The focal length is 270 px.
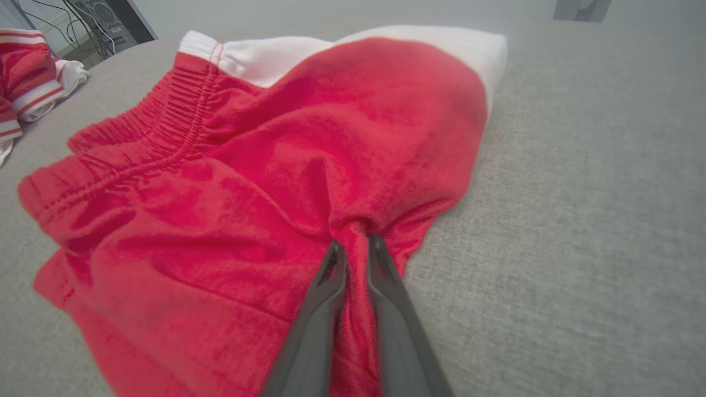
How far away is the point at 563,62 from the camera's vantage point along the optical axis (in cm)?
14.3

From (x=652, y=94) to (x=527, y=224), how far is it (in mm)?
98

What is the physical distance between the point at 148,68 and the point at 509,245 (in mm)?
432

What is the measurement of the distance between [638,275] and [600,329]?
0.022 meters

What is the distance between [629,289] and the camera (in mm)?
75

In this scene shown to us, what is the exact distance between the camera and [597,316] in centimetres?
7.4

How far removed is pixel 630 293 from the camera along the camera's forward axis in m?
0.074

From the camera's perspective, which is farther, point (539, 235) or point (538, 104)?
point (538, 104)

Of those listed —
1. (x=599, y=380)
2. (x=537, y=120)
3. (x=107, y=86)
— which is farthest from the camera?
(x=107, y=86)

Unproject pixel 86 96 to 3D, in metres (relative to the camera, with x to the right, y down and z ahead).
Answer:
(-0.314, -0.149, 0.309)

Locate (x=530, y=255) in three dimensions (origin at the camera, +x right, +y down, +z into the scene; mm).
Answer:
(58, 11, 87)

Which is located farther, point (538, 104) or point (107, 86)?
point (107, 86)

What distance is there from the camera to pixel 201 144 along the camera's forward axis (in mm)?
151

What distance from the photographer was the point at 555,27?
0.168m

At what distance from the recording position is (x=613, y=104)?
4.56 inches

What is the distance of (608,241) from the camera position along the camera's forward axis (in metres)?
0.083

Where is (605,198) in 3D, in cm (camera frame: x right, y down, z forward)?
(8.8, -0.8, 9.2)

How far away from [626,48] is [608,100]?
0.194ft

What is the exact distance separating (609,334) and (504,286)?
28mm

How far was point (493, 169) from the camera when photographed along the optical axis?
111 millimetres

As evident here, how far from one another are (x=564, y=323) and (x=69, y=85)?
1.581ft

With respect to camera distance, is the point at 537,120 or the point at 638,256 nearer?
the point at 638,256

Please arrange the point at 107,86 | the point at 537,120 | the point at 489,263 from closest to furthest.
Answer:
the point at 489,263, the point at 537,120, the point at 107,86
